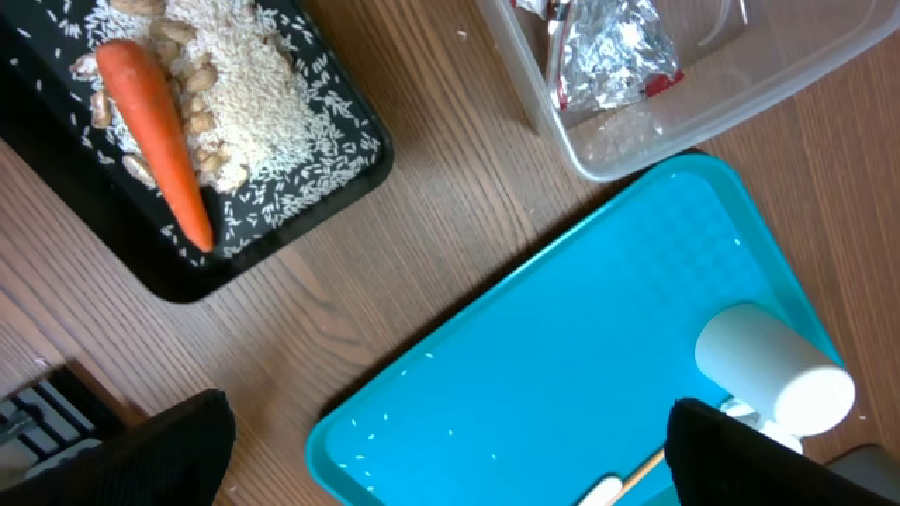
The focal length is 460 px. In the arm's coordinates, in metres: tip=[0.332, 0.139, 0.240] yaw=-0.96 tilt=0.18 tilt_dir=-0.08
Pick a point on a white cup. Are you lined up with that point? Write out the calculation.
White cup: at (754, 356)
Spot straight below the gripper: (412, 192)
Gap right in the picture ≈ 0.251 m
Gap up in the picture ≈ -0.116 m
Picture right, in the arm's axes = (cos(yaw), sin(yaw)) = (cos(-0.96), sin(-0.96)) = (0.574, -0.819)
Picture up, in the arm's axes = (-sin(yaw), cos(yaw)) = (0.819, 0.574)
Move = gap right × picture right + gap up × picture up = 0.251 × (0.574, -0.819) + (-0.116) × (0.819, 0.574) = (0.049, -0.272) m
New position = tip + move = (0.332, 0.139) + (0.049, -0.272) = (0.381, -0.133) m
Distance to move = √(0.049² + (-0.272)²) = 0.276 m
Lined up (within 0.02 m)? 0.276 ≥ 0.02, so no
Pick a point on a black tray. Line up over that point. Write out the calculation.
Black tray: at (120, 208)
Spot straight below the gripper: (412, 192)
Gap right in the picture ≈ -0.196 m
Gap up in the picture ≈ -0.007 m
Picture right, in the arm's axes = (cos(yaw), sin(yaw)) = (cos(-0.96), sin(-0.96)) = (0.574, -0.819)
Picture up, in the arm's axes = (-sin(yaw), cos(yaw)) = (0.819, 0.574)
Move = gap right × picture right + gap up × picture up = -0.196 × (0.574, -0.819) + (-0.007) × (0.819, 0.574) = (-0.118, 0.157) m
New position = tip + move = (0.332, 0.139) + (-0.118, 0.157) = (0.214, 0.296) m
Distance to move = √((-0.118)² + 0.157²) = 0.196 m
Lined up before moving (within 0.02 m)? 0.196 ≥ 0.02, so no
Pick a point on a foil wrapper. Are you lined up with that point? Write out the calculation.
Foil wrapper: at (613, 56)
Spot straight below the gripper: (412, 192)
Gap right in the picture ≈ 0.126 m
Gap up in the picture ≈ 0.090 m
Picture right, in the arm's axes = (cos(yaw), sin(yaw)) = (cos(-0.96), sin(-0.96)) = (0.574, -0.819)
Picture up, in the arm's axes = (-sin(yaw), cos(yaw)) = (0.819, 0.574)
Move = gap right × picture right + gap up × picture up = 0.126 × (0.574, -0.819) + 0.090 × (0.819, 0.574) = (0.146, -0.052) m
New position = tip + move = (0.332, 0.139) + (0.146, -0.052) = (0.478, 0.087) m
Distance to move = √(0.146² + (-0.052)²) = 0.155 m
Lined up (within 0.02 m)? 0.155 ≥ 0.02, so no
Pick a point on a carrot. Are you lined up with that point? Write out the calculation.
Carrot: at (130, 70)
Spot straight below the gripper: (412, 192)
Gap right in the picture ≈ -0.157 m
Gap up in the picture ≈ 0.078 m
Picture right, in the arm's axes = (cos(yaw), sin(yaw)) = (cos(-0.96), sin(-0.96)) = (0.574, -0.819)
Picture up, in the arm's axes = (-sin(yaw), cos(yaw)) = (0.819, 0.574)
Move = gap right × picture right + gap up × picture up = -0.157 × (0.574, -0.819) + 0.078 × (0.819, 0.574) = (-0.026, 0.173) m
New position = tip + move = (0.332, 0.139) + (-0.026, 0.173) = (0.306, 0.312) m
Distance to move = √((-0.026)² + 0.173²) = 0.175 m
Lined up (within 0.02 m)? 0.175 ≥ 0.02, so no
